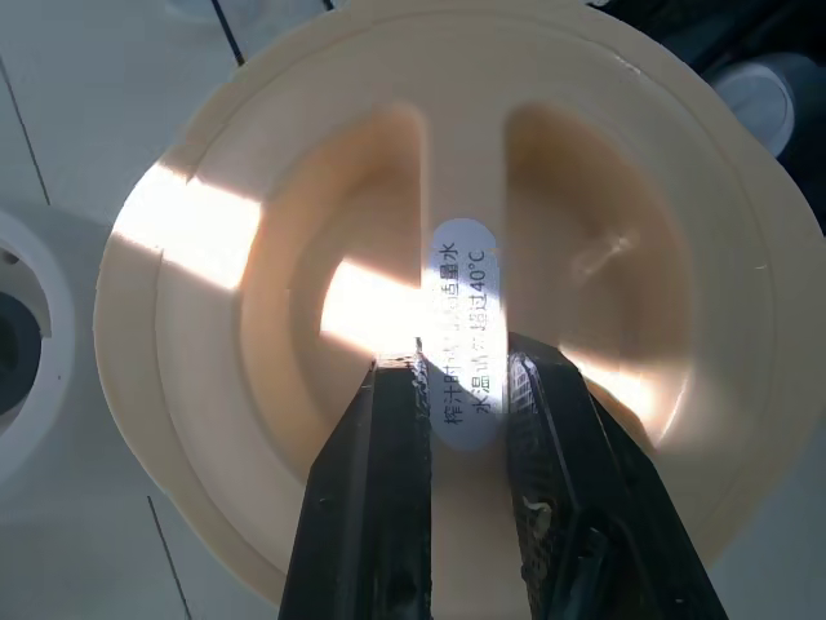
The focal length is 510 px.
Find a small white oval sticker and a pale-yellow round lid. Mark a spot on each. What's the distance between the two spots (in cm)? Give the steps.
Small white oval sticker: at (463, 333), depth ~ 9.1 cm
Pale-yellow round lid: at (258, 323), depth ~ 10.6 cm
Gap in the image plane ~ 4.1 cm
Depth gap = 10.6 - 9.1 = 1.5 cm
Total distance = sqrt(gap in the image plane**2 + depth gap**2) = sqrt(4.1**2 + 1.5**2) = 4.4 cm
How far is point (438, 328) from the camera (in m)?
0.09
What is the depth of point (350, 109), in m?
0.10
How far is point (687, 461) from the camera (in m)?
0.10
